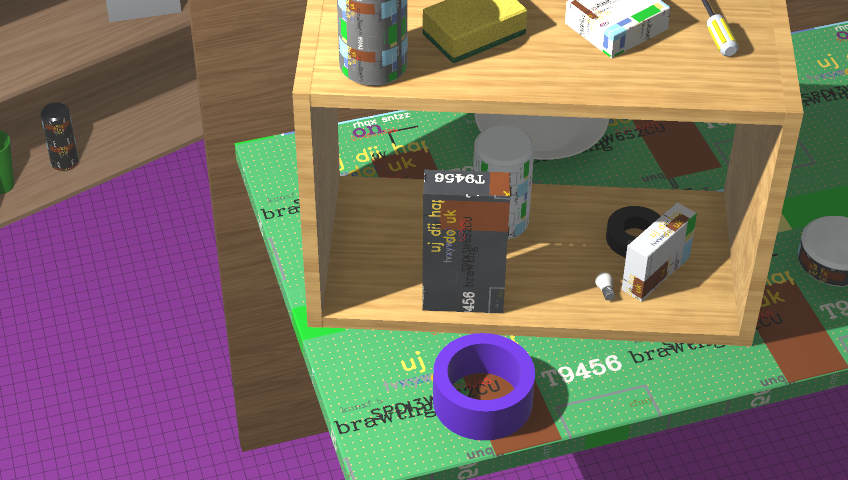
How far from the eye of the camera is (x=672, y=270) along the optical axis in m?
1.869

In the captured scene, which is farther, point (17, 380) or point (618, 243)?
point (17, 380)

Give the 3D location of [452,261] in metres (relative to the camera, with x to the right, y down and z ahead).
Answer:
(0.030, 0.023, 1.774)

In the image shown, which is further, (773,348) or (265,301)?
(265,301)

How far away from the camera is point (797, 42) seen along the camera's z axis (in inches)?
86.08

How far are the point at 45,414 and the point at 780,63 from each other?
5.267 feet

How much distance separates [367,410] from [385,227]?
25.5 cm

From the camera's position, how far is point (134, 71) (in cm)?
341.1

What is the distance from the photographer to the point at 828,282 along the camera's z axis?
1.877 m

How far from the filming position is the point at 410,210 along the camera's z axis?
1.941 m

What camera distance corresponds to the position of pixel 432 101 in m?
1.595

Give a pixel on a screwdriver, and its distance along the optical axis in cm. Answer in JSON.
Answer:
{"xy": [721, 32], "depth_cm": 163.7}

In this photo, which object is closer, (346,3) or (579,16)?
(346,3)

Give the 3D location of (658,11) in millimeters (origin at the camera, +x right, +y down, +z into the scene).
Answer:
(229, -223, 1642)

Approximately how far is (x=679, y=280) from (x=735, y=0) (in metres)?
0.333

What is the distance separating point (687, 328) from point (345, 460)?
401 mm

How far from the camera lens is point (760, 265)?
1.730 meters

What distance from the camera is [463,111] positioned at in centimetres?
160.2
